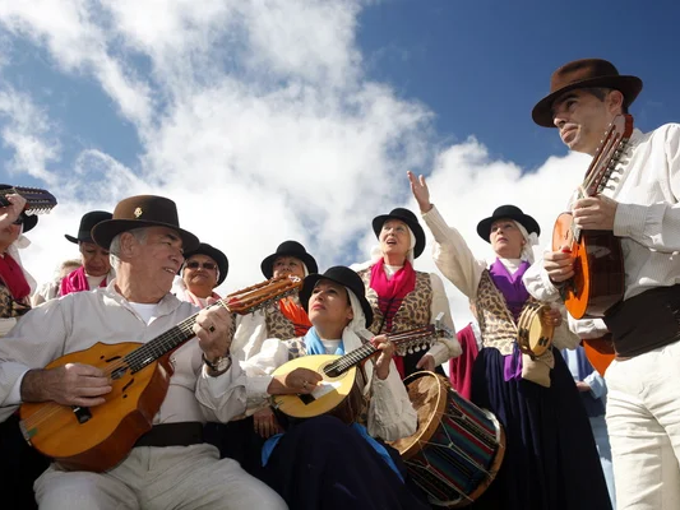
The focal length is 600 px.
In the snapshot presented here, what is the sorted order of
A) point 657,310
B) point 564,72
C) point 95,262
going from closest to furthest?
point 657,310 < point 564,72 < point 95,262

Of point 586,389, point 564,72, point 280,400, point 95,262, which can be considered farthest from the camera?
point 586,389

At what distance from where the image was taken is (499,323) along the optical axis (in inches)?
205

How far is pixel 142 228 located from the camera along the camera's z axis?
11.8 feet

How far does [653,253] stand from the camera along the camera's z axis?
259cm

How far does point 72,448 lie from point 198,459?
23.7 inches

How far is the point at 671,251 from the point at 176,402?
2436mm

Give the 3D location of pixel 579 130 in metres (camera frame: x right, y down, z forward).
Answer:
(1.24, -0.64, 3.10)

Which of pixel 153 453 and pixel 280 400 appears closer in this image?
pixel 153 453

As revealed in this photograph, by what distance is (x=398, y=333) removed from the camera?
4832mm

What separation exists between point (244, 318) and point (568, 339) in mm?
2761

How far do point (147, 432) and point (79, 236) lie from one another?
2485mm

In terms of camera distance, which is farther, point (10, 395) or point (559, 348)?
point (559, 348)

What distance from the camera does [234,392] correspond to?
10.2ft

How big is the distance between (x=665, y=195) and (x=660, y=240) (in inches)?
14.1

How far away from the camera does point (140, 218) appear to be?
11.6 feet

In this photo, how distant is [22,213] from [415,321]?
128 inches

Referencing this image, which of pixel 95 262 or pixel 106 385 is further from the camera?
pixel 95 262

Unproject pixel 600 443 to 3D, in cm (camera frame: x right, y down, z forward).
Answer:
(308, 223, 711)

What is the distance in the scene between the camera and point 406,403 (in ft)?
14.1

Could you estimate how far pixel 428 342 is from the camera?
4938mm

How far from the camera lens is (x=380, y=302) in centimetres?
536

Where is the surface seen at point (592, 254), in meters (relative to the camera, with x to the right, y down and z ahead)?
(1.15, 0.00, 2.72)
